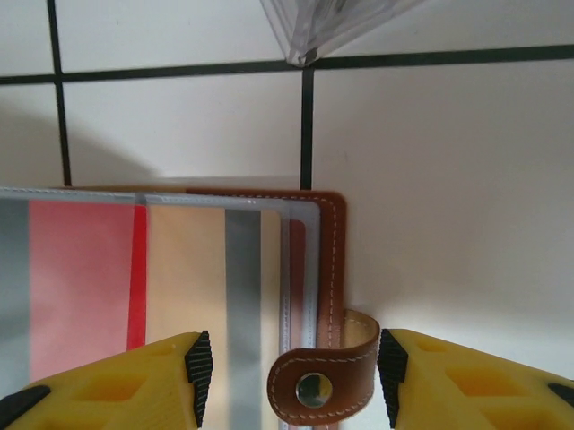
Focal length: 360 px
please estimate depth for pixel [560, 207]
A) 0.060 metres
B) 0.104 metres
B
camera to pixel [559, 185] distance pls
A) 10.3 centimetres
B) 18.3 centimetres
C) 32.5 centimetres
A
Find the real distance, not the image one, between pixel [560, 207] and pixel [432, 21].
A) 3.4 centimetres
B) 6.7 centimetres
B
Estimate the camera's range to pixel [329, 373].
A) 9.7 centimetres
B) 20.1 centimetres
A
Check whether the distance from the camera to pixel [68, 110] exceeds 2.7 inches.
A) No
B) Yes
B
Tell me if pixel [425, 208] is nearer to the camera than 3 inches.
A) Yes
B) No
B
